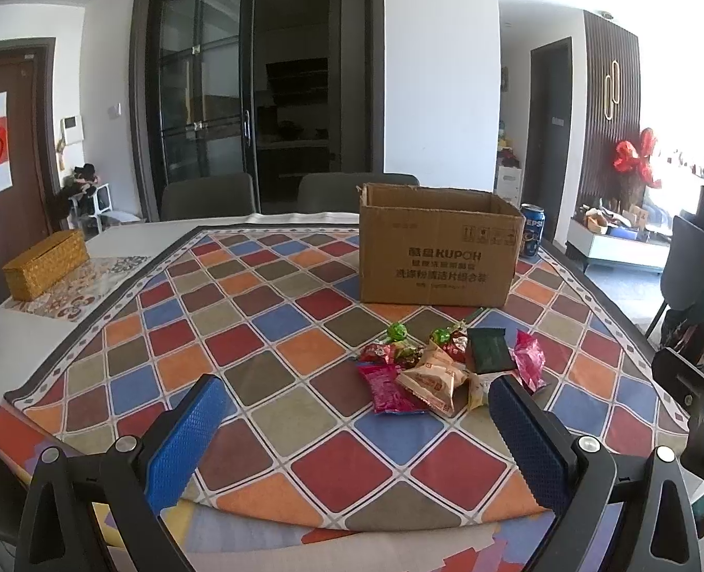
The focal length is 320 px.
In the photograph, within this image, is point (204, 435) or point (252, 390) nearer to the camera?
point (204, 435)

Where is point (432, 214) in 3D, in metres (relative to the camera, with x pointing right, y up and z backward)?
(0.103, 0.092, -0.394)

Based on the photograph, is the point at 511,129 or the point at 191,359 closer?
the point at 191,359

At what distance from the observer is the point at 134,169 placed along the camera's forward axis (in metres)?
1.600

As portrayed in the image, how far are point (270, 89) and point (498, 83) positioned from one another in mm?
2769

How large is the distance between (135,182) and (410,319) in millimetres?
2039

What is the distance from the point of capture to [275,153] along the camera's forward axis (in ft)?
10.917

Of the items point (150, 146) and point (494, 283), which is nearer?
point (494, 283)

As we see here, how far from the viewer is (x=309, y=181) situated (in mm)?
912

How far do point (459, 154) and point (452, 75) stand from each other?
415mm

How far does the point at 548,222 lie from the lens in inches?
109.62

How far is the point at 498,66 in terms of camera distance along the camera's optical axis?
1.204m

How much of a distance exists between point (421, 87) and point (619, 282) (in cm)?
223.8

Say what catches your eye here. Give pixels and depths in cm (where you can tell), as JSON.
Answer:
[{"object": "checkered tablecloth", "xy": [257, 348], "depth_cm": 38.9}, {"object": "woven box", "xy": [45, 265]}, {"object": "open cardboard box", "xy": [438, 255], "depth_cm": 42.3}]

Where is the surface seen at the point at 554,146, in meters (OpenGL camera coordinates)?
(2.053, 1.419, -2.531)

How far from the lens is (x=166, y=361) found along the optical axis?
0.356 meters

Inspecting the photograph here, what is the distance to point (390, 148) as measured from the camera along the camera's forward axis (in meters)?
1.470

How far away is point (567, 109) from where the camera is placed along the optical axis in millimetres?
2128
